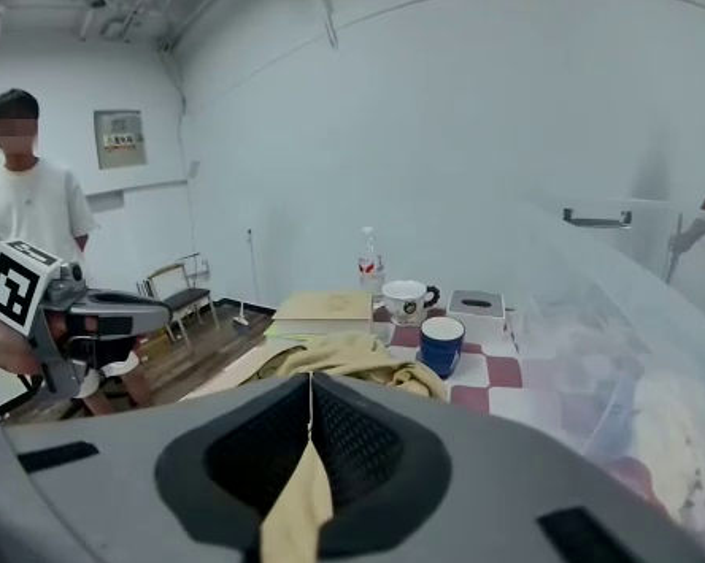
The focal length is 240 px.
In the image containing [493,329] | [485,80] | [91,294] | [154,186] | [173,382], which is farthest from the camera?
[154,186]

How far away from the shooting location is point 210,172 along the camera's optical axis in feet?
6.009

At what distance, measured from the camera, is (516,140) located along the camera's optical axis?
3.213 ft

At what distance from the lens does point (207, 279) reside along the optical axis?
7.683 ft

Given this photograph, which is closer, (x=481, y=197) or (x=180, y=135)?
(x=481, y=197)

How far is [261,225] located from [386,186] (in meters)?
1.067

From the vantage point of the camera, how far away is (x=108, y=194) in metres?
1.322

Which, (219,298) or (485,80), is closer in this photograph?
(485,80)

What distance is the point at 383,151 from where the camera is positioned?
1.256m

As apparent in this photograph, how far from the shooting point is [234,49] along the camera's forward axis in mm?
1276

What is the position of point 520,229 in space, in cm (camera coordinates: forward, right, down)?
(113.8, 88.0, -25.3)

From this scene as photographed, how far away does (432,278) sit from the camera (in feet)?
4.717

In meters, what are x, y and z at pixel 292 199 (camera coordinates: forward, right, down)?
(1.605, -0.417, -0.589)

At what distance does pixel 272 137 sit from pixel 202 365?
1784mm

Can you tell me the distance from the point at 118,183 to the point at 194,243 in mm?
957

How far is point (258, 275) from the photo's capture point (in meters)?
2.045

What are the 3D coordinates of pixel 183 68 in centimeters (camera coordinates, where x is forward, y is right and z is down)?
(149.5, -163.3, -214.3)

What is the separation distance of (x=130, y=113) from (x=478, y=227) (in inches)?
114.14

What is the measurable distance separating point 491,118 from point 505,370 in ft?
3.908

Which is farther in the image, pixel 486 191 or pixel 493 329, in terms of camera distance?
pixel 486 191

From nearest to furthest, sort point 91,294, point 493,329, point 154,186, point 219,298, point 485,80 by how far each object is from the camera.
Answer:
point 91,294 → point 493,329 → point 485,80 → point 154,186 → point 219,298

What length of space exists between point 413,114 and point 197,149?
1974 millimetres

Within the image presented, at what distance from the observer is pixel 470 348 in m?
0.489
